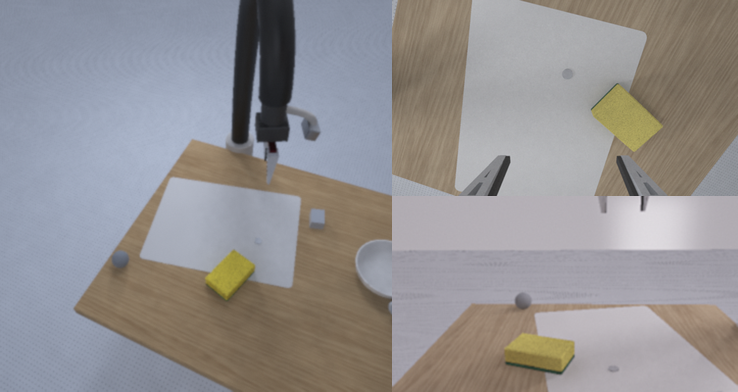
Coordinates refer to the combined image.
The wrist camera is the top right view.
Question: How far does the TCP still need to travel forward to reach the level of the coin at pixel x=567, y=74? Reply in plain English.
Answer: Around 10.0 inches forward.

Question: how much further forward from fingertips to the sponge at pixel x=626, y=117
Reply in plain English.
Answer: Still 8.8 inches.

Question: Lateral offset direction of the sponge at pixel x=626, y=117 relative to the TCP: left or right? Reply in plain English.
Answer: For the sponge at pixel x=626, y=117, it's right.

